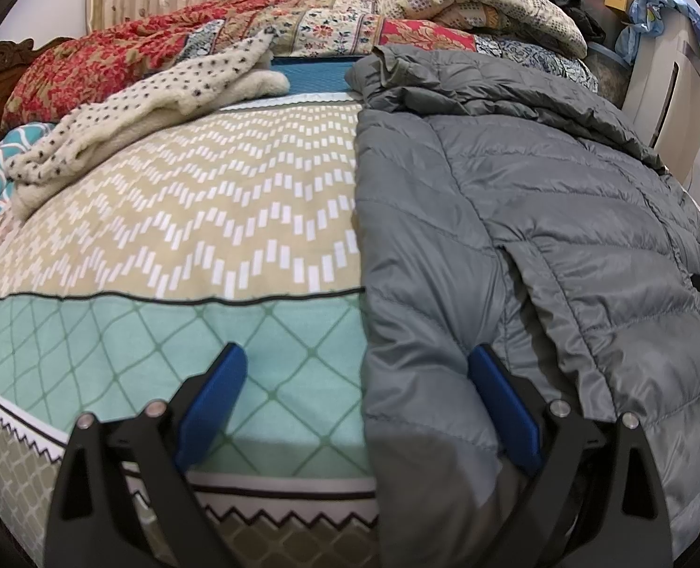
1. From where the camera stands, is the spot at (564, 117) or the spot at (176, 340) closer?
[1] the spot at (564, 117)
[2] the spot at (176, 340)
[2] the spot at (176, 340)
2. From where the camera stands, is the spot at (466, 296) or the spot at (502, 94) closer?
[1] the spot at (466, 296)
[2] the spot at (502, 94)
[1] the spot at (466, 296)
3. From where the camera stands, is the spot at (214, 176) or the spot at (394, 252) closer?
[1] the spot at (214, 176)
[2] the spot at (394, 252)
[2] the spot at (394, 252)
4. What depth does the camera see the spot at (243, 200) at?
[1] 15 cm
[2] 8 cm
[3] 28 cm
[1] 15 cm
